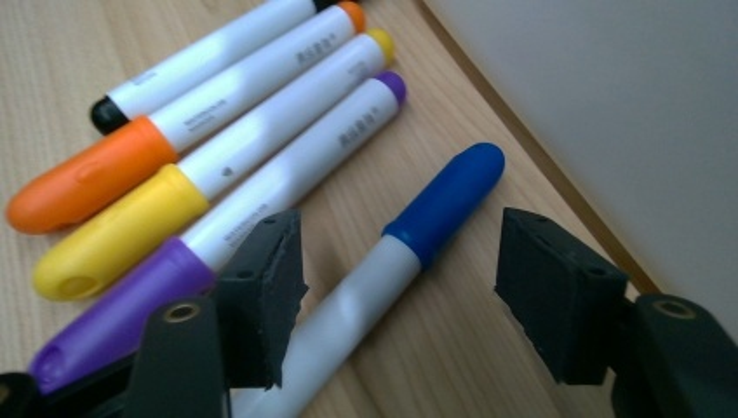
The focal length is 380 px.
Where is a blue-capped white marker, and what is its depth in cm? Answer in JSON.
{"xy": [326, 337], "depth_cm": 10.0}
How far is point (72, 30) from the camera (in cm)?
15.4
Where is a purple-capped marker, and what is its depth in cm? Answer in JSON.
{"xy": [174, 274], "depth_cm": 9.8}
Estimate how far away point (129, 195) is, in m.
0.108
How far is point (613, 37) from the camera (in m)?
0.090
